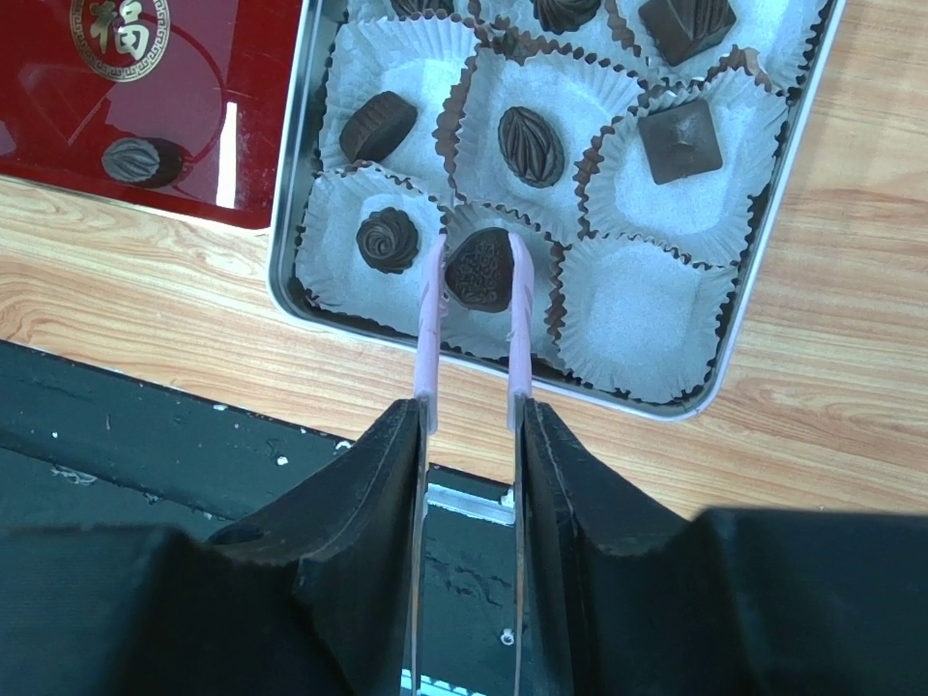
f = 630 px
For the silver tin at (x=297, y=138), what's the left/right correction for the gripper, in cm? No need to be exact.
7 centimetres to the left

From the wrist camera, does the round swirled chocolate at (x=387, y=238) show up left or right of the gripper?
Left

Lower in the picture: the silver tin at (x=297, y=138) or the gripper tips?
The gripper tips

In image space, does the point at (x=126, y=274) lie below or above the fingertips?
Above

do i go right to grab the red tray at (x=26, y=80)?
No

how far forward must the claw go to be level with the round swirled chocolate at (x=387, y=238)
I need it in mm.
127 millimetres

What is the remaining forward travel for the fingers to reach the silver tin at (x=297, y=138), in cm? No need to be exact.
14 centimetres

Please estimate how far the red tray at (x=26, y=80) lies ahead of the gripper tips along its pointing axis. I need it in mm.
224 millimetres

